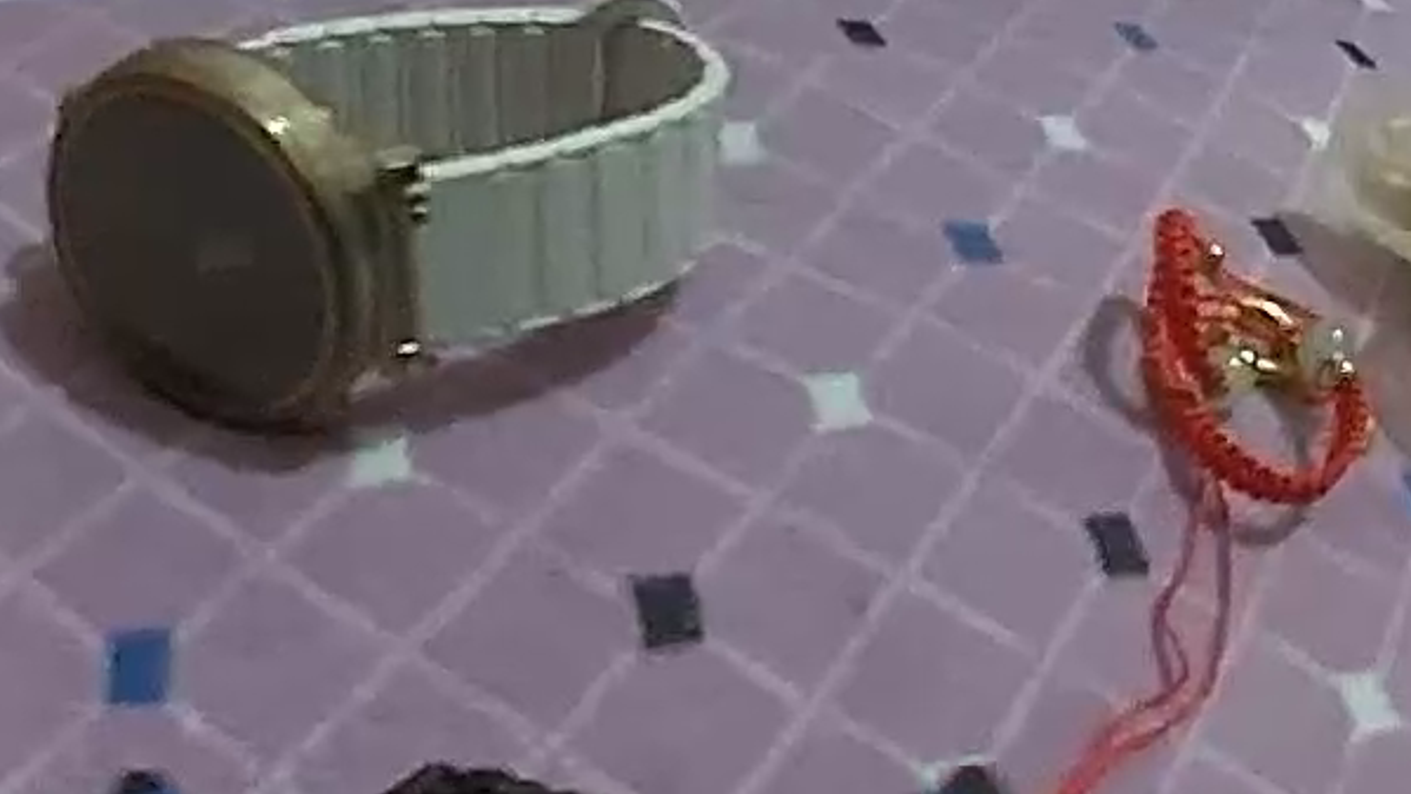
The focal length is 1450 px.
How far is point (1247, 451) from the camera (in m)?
0.157
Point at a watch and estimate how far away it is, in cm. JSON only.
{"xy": [276, 217], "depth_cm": 14.1}
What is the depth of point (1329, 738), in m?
0.139
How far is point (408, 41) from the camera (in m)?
0.179
